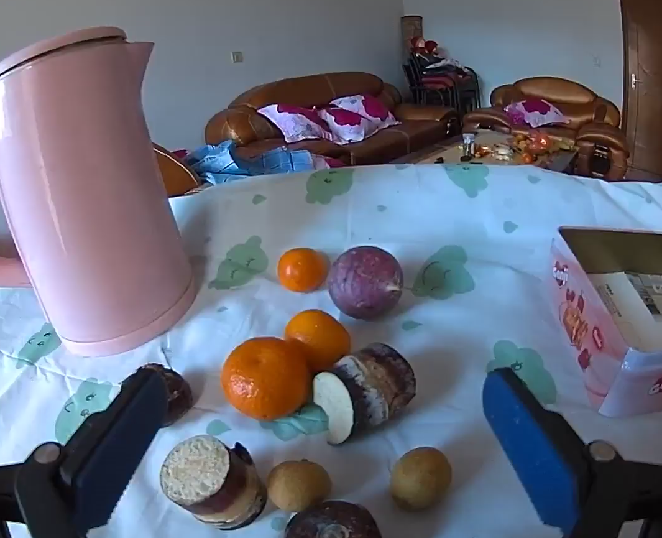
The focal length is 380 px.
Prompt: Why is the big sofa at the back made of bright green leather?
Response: The sofa is actually brown, not green.

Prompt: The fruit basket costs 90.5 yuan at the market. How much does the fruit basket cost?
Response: 90.5 yuan

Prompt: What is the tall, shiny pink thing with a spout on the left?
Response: It looks like a kettle or pitcher.

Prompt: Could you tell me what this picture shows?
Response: A gripper reaches over a table with a patterned cloth holding fruit, cut purple-skinned pieces, a pitcher and an open box, with leather seating in the living room behind.

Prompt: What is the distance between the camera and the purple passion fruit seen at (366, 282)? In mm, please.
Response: 245 mm

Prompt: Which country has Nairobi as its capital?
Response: Kenya

